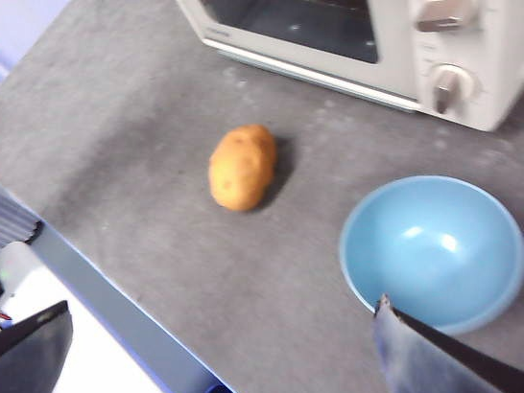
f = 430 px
the potato measured width - 7 centimeters.
the bowl at (x=430, y=249) / the potato at (x=243, y=168) distance - 18 centimeters.
